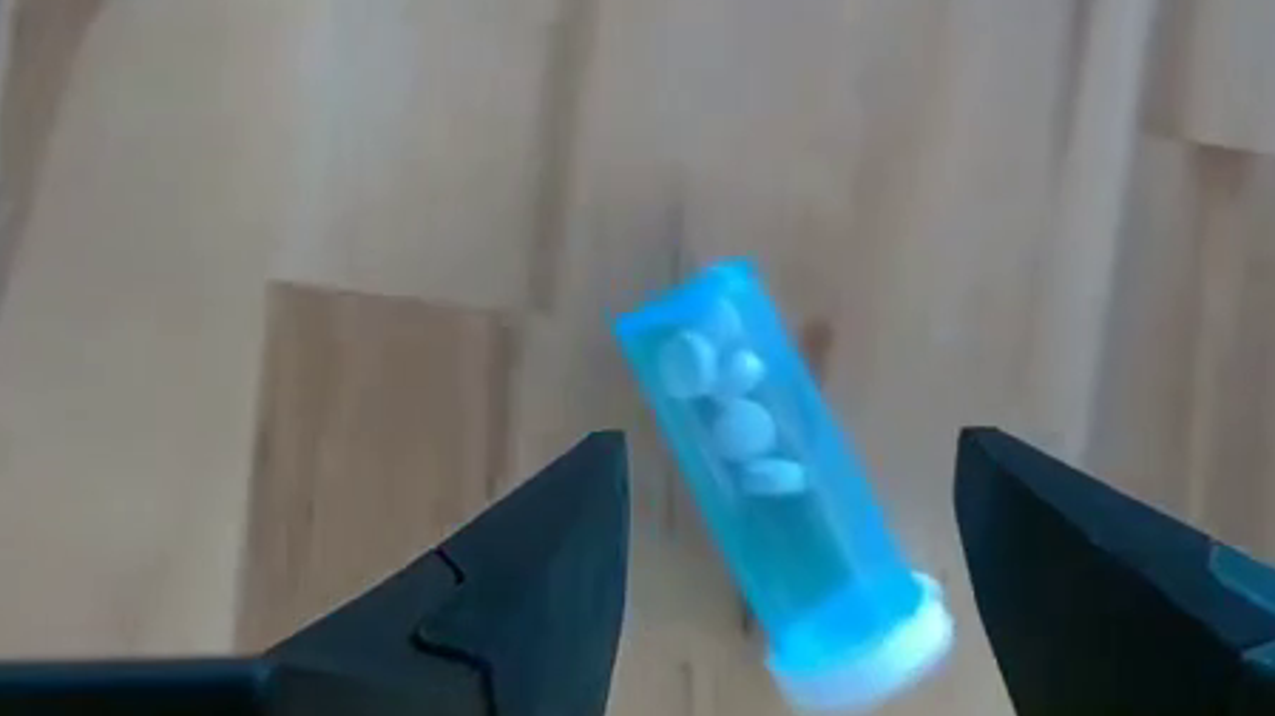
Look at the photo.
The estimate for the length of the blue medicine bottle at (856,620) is 6.4cm.
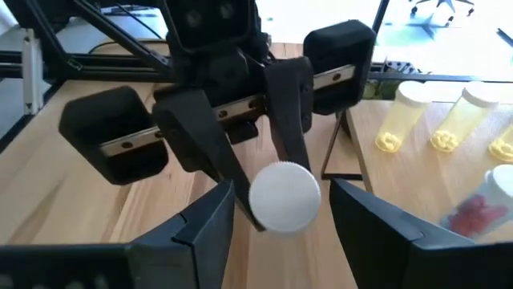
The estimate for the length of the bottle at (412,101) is 6.4cm.
